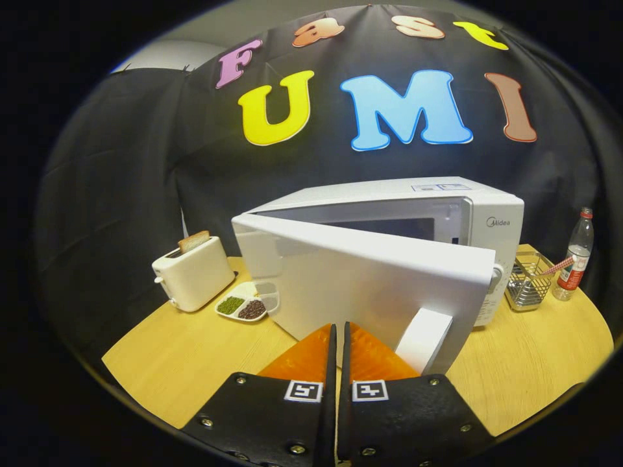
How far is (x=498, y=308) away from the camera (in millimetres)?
245

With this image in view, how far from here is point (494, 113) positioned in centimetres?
32.7

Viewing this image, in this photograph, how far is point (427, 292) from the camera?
9.8 cm

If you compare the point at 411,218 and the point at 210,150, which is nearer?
the point at 411,218

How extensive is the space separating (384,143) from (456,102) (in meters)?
0.27

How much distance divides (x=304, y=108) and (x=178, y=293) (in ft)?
2.31

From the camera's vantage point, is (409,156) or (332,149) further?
(332,149)

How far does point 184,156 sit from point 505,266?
111.7 cm

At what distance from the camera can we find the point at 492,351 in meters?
0.17

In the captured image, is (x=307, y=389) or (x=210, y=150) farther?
(x=210, y=150)

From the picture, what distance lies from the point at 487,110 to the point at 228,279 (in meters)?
0.96

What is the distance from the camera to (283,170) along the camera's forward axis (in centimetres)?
67.3

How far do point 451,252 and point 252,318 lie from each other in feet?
1.35

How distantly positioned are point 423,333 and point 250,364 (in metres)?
0.31

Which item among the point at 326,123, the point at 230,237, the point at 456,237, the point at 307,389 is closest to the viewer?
the point at 307,389

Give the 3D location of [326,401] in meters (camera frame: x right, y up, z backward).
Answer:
(0.002, -0.076, -0.058)

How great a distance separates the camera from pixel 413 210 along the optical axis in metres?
0.22

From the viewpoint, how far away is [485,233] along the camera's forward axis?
17.3cm

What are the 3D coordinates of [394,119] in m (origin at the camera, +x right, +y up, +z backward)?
(0.216, 0.372, -0.482)

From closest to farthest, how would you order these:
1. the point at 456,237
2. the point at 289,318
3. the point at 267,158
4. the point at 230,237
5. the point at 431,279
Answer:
1. the point at 431,279
2. the point at 456,237
3. the point at 289,318
4. the point at 267,158
5. the point at 230,237

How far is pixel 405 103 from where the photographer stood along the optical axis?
1.469 ft

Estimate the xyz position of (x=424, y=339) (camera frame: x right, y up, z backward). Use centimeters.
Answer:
(5.7, -6.4, -8.7)

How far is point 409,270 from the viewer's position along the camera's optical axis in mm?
104
